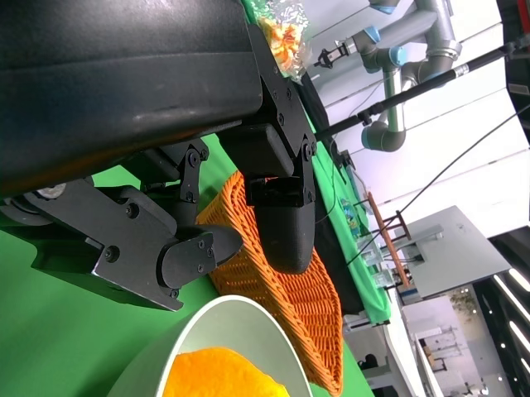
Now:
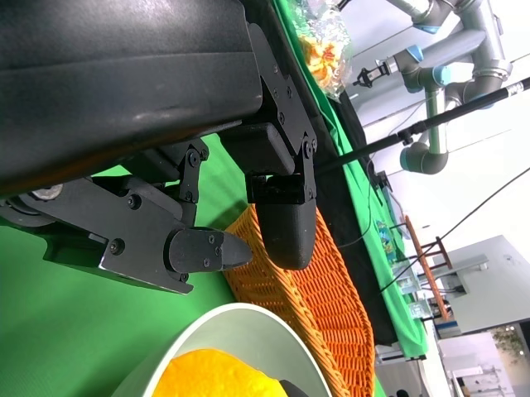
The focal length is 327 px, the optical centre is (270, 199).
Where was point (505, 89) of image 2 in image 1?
[453, 71]
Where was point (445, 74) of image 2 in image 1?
[401, 55]
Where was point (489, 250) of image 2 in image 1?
[443, 220]
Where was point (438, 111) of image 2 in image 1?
[395, 91]
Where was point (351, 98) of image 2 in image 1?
[313, 79]
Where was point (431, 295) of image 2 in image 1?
[393, 265]
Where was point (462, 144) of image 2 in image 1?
[418, 121]
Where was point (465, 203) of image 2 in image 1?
[423, 177]
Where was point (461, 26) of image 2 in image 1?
[415, 7]
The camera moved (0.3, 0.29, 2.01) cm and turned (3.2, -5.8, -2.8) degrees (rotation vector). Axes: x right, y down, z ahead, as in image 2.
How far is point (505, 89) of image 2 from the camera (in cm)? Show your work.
Match in image 1: (453, 71)
Lens distortion: small
Without the rotation = (453, 71) rotated by (-3.2, 5.8, 2.8) degrees = (501, 94)
Shift in y = 94 - 89 = 5 px, too small to triangulate
Depth ~ 71.7 cm
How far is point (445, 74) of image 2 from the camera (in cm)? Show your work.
Match in image 1: (401, 55)
Lens distortion: small
Without the rotation = (401, 55) rotated by (-3.2, 5.8, 2.8) degrees = (444, 77)
Shift in y = 77 - 74 = 3 px, too small to triangulate
Depth ~ 122.9 cm
